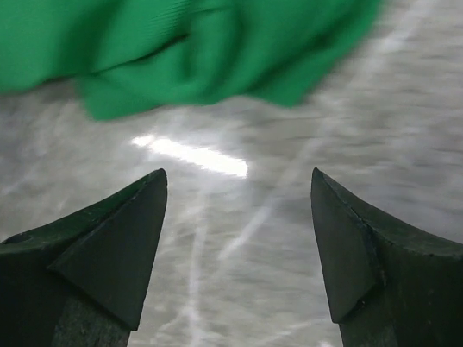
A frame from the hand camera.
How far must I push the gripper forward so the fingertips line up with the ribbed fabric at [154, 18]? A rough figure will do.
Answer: ~3 inches
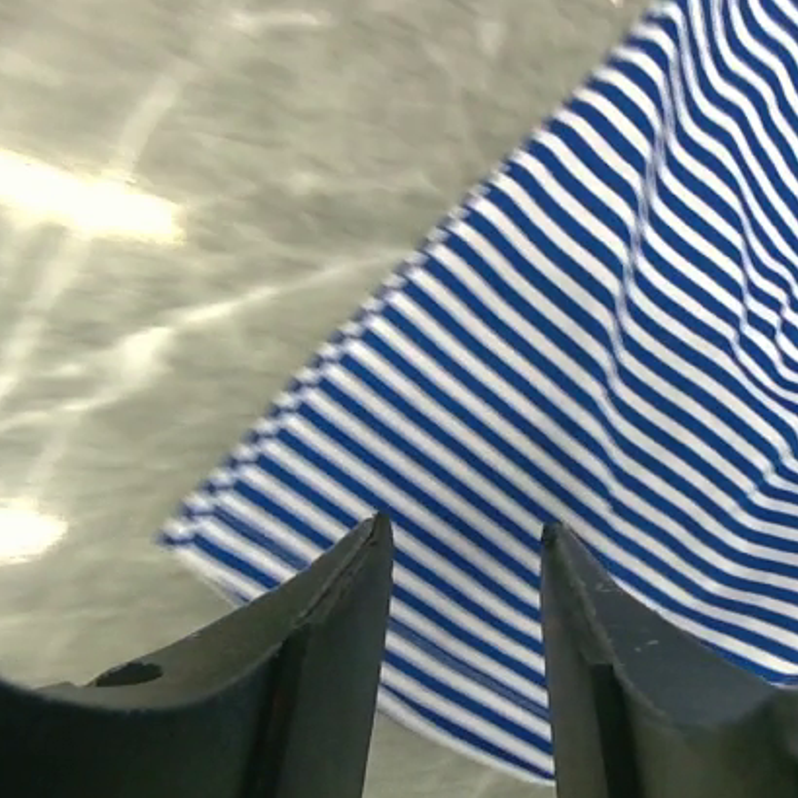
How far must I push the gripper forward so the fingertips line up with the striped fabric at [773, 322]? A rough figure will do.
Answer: ~5 inches
